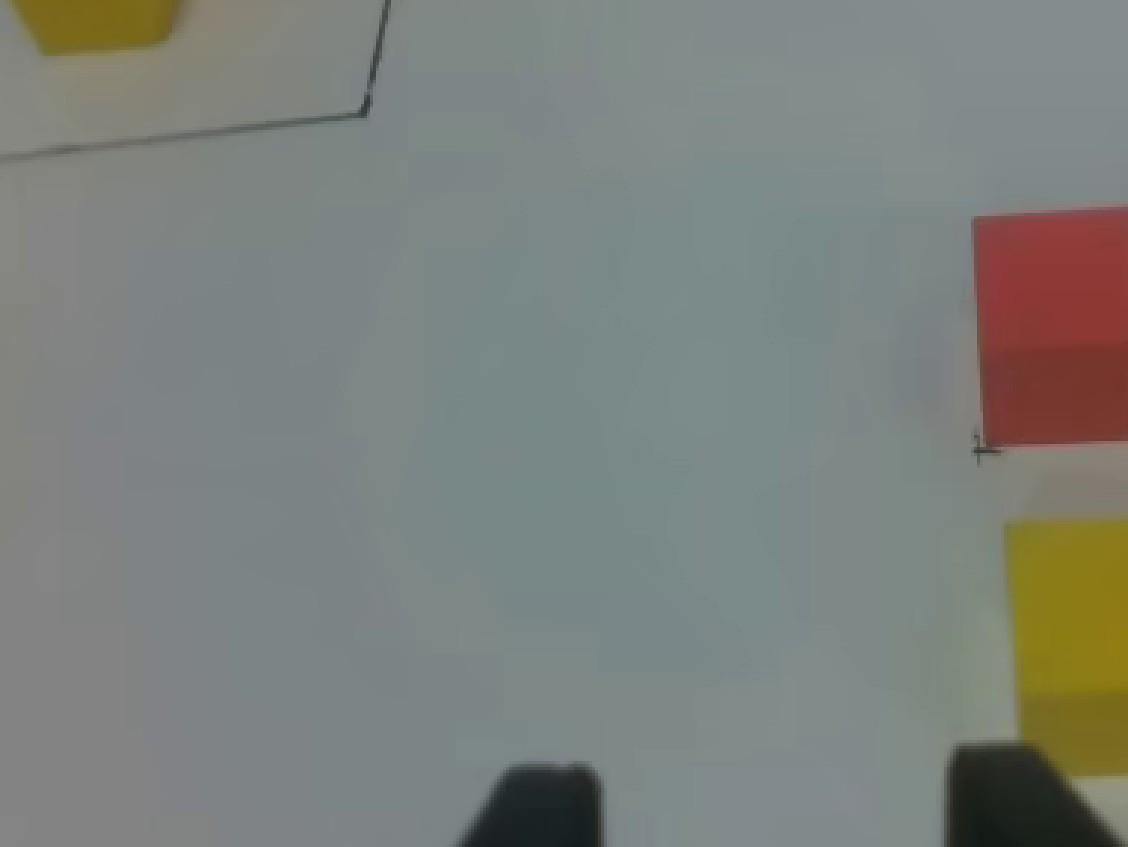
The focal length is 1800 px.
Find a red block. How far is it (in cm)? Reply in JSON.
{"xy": [1064, 282], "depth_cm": 41.4}
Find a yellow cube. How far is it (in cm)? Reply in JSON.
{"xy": [1123, 682], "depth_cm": 35.3}
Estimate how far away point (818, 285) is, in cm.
47.9
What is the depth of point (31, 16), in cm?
57.6
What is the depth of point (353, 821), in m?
0.400
